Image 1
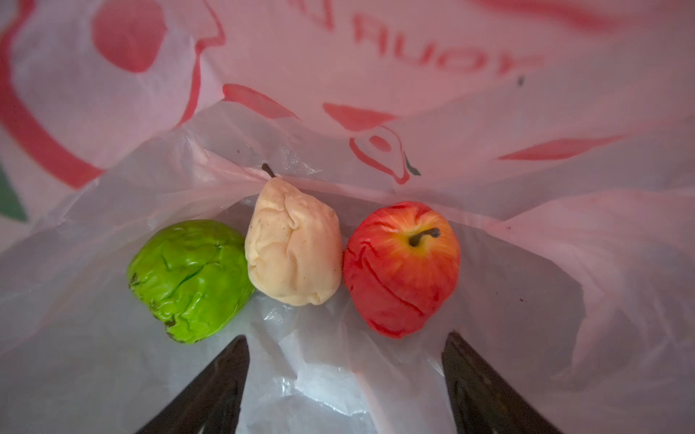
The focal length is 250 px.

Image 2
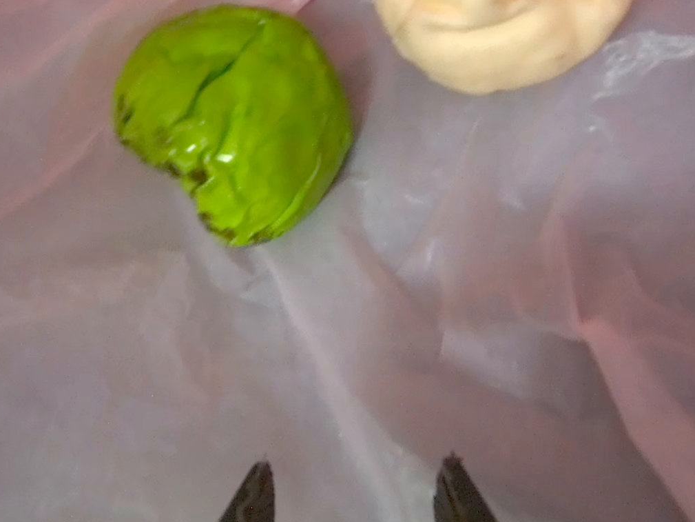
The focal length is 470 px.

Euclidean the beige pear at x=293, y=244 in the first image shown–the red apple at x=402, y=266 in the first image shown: 7 cm
